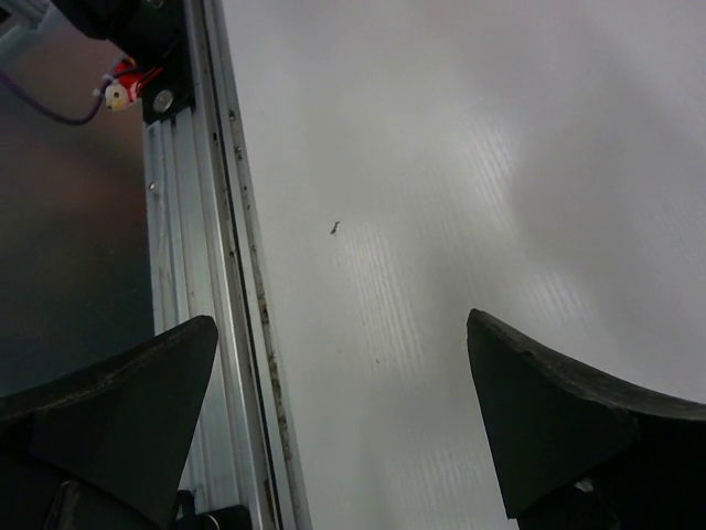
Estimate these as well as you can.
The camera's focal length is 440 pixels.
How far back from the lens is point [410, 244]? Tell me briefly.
It's roughly 32.9 centimetres from the lens.

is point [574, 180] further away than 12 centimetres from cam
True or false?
true

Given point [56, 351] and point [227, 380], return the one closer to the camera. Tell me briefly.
point [227, 380]

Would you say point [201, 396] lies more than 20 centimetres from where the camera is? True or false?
false

